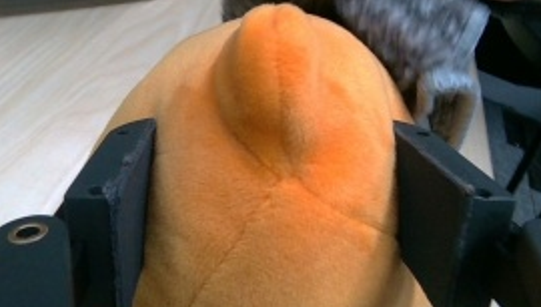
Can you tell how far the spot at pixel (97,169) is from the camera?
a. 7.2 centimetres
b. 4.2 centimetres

a

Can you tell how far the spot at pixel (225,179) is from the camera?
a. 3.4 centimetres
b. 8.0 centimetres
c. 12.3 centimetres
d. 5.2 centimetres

b

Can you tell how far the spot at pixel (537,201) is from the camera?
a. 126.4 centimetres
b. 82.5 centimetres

a

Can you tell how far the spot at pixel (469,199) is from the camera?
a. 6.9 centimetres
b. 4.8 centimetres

a

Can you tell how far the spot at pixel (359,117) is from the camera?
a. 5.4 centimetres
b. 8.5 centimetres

b

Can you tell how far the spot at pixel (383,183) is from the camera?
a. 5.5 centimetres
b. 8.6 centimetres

b

